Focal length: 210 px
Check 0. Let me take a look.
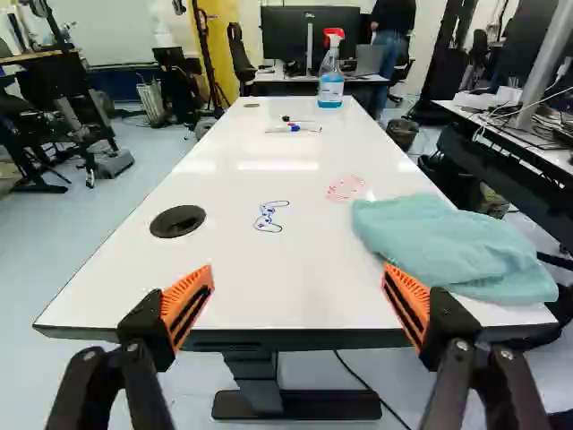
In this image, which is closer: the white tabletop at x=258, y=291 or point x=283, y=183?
Of the white tabletop at x=258, y=291 and point x=283, y=183, nearest the camera position is the white tabletop at x=258, y=291.

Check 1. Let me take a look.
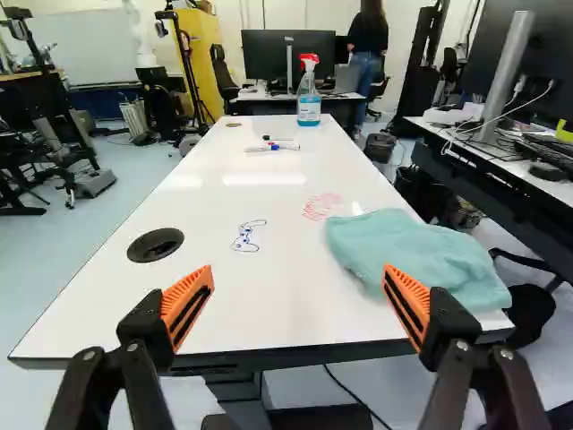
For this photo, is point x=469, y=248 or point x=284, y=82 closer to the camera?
Between point x=469, y=248 and point x=284, y=82, the one that comes first in depth is point x=469, y=248.

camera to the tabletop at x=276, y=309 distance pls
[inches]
The estimated depth of the tabletop at x=276, y=309 from the camera is 10.6 inches.

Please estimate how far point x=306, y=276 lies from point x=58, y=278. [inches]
The vector from point x=306, y=276 to point x=58, y=278 has a length of 70.0 inches.

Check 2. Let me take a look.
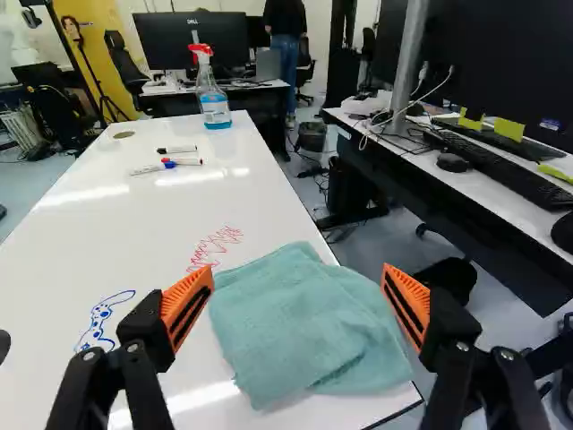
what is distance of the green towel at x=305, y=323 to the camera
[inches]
The distance from the camera to the green towel at x=305, y=323 is 9.8 inches.

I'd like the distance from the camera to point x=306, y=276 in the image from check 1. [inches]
In camera coordinates, point x=306, y=276 in the image from check 1 has a depth of 12.3 inches.

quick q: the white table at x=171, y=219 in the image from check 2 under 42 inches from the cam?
Yes.

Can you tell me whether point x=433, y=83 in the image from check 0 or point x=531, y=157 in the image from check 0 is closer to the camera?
Measured from the camera, the closer of point x=433, y=83 in the image from check 0 and point x=531, y=157 in the image from check 0 is point x=531, y=157 in the image from check 0.

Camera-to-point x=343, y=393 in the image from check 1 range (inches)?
The depth of point x=343, y=393 in the image from check 1 is 32.2 inches.

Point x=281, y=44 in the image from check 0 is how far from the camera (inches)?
The estimated depth of point x=281, y=44 in the image from check 0 from the camera is 69.7 inches.

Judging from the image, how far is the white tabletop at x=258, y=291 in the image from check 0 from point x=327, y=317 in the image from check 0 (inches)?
The segment joining the white tabletop at x=258, y=291 in the image from check 0 and point x=327, y=317 in the image from check 0 has a length of 3.4 inches.

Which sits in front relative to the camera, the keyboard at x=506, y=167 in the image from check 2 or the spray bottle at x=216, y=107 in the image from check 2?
Comparing the keyboard at x=506, y=167 in the image from check 2 with the spray bottle at x=216, y=107 in the image from check 2, the nearer to the camera is the keyboard.

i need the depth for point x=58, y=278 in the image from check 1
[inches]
From the lens, point x=58, y=278 in the image from check 1 is about 50.1 inches away.

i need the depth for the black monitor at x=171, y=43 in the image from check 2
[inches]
The picture puts the black monitor at x=171, y=43 in the image from check 2 at a depth of 60.5 inches.

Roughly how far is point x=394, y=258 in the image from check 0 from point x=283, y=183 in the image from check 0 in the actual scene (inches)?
The distance separating point x=394, y=258 in the image from check 0 and point x=283, y=183 in the image from check 0 is roughly 10.8 inches.

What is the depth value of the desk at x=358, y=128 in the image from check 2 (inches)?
The desk at x=358, y=128 in the image from check 2 sits 33.7 inches from the camera.

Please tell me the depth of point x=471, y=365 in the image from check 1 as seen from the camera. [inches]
In camera coordinates, point x=471, y=365 in the image from check 1 has a depth of 3.8 inches.

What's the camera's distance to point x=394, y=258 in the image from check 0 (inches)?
Point x=394, y=258 in the image from check 0 has a depth from the camera of 10.6 inches.

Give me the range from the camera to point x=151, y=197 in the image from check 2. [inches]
Point x=151, y=197 in the image from check 2 appears at a camera distance of 19.4 inches.

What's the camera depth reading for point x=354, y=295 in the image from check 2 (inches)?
Point x=354, y=295 in the image from check 2 appears at a camera distance of 10.6 inches.

